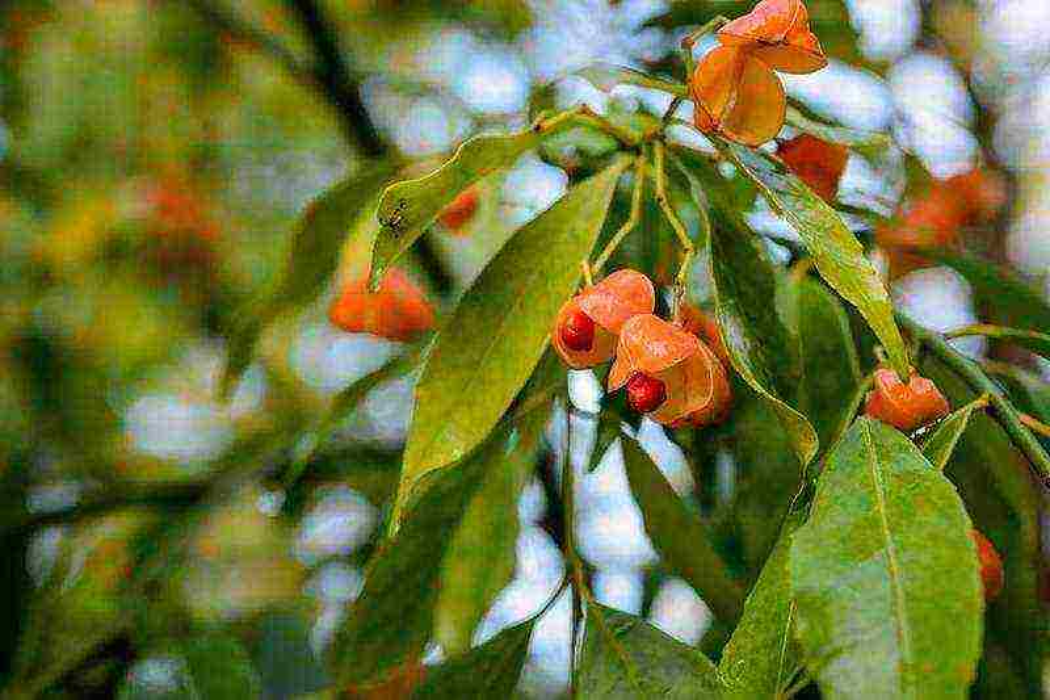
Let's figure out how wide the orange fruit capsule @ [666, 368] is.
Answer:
approximately 1.8 cm
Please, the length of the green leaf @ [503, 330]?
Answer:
approximately 6.7 cm
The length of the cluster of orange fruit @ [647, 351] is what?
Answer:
approximately 3.1 cm
